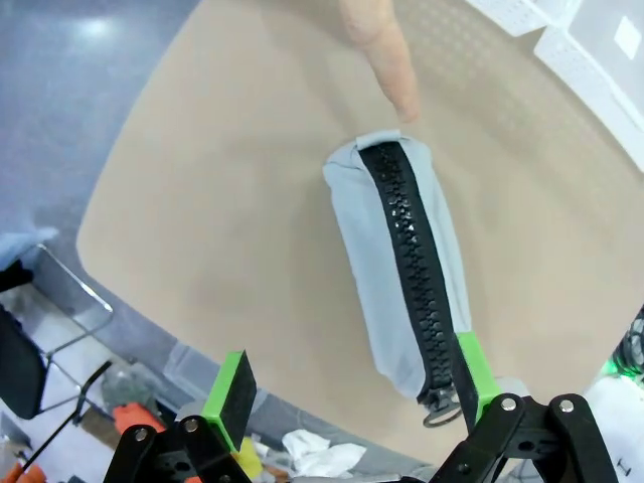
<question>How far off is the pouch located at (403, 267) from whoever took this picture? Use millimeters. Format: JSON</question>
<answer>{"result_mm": 229}</answer>
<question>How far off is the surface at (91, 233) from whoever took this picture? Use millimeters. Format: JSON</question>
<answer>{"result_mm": 318}</answer>
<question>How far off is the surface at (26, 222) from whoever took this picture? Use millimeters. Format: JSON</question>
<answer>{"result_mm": 1251}</answer>
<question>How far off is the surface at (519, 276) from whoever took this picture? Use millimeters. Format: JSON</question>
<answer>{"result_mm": 321}</answer>
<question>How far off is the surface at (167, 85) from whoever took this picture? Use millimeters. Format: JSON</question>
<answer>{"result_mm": 287}</answer>
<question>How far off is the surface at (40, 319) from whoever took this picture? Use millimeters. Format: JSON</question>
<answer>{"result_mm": 1313}</answer>
